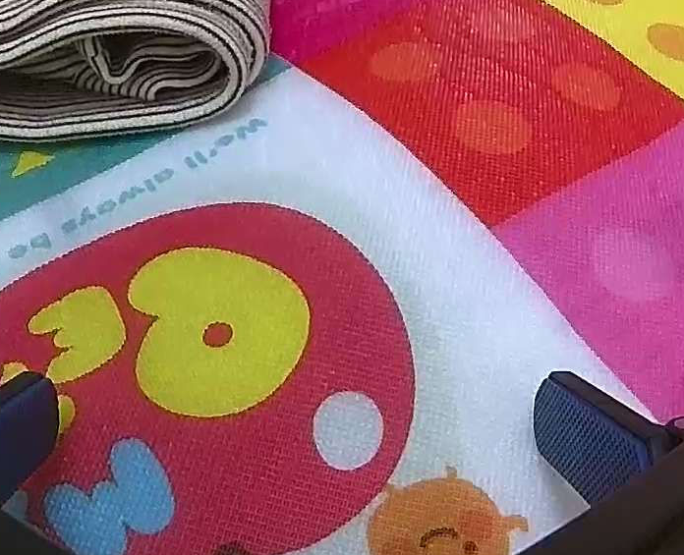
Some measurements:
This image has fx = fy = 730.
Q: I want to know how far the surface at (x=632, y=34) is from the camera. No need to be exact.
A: 24 centimeters
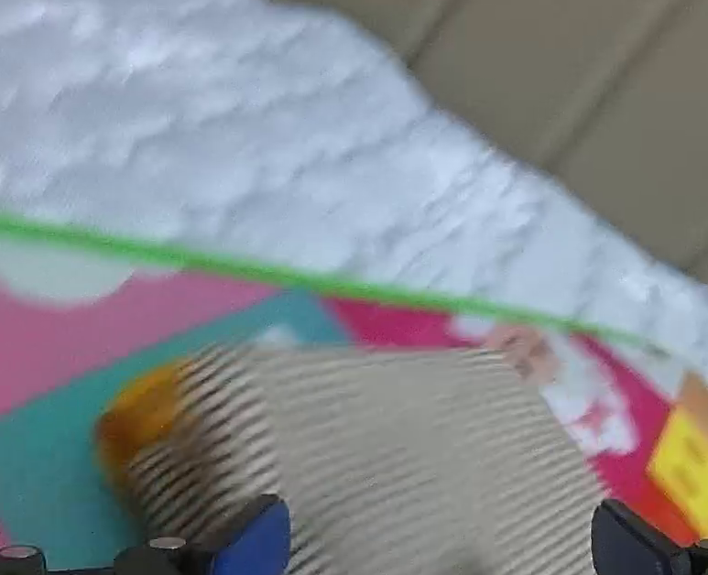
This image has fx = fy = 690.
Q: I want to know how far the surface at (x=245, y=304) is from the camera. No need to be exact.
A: 31 centimeters
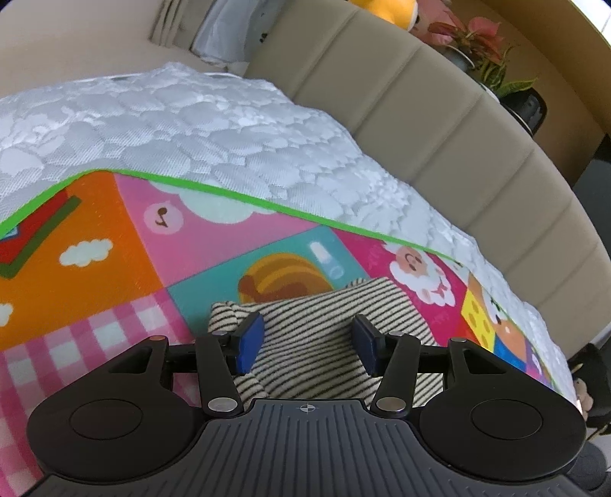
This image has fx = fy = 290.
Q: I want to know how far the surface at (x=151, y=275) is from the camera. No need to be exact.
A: 16 centimeters
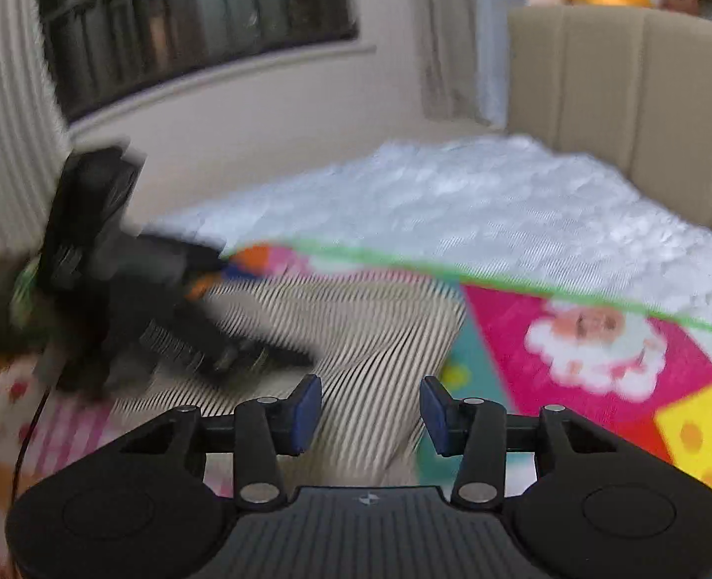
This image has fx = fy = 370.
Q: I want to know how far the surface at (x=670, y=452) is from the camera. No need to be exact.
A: 16 centimeters
